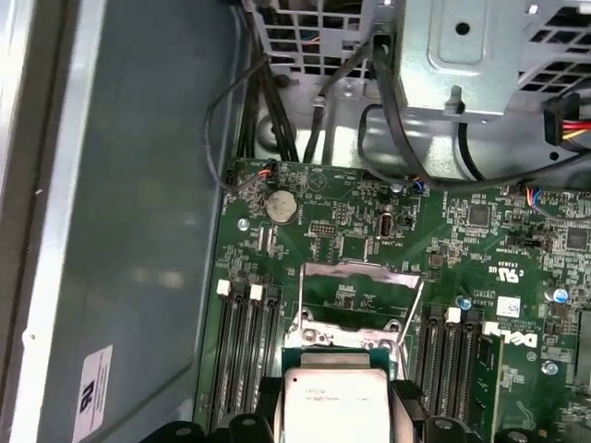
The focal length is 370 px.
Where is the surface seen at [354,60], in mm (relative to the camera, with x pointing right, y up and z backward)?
(36, 99, -216)

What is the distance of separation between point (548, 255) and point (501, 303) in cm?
4.1

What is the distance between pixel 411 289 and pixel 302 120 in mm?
135

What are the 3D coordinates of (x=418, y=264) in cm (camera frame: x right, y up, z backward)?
(7.8, -2.3, -22.8)

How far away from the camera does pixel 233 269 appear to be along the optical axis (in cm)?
23.7

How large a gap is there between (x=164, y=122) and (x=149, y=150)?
0.018 metres

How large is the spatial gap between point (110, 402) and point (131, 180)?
87 mm

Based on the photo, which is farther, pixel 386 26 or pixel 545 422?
pixel 545 422

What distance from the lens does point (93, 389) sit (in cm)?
12.9

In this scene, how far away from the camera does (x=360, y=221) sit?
0.761ft

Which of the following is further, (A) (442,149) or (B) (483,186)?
(A) (442,149)

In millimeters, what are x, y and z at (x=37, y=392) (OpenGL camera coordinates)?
(-62, -40, -88)

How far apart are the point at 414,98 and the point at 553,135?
9.9 cm

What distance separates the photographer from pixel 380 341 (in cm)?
22.1

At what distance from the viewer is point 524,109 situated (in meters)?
0.241

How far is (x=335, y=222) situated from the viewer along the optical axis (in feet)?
0.765

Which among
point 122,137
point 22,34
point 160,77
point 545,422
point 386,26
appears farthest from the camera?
point 545,422

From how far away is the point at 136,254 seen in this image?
5.87 inches

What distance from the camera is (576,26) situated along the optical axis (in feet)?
0.548

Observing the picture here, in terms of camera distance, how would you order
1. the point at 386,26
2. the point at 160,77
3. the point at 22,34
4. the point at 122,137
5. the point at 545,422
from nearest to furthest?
the point at 22,34, the point at 122,137, the point at 160,77, the point at 386,26, the point at 545,422

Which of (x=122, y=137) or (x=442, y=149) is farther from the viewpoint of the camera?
(x=442, y=149)

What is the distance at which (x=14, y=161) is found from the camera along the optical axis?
9.1 centimetres

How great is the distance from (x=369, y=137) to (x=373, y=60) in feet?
0.266
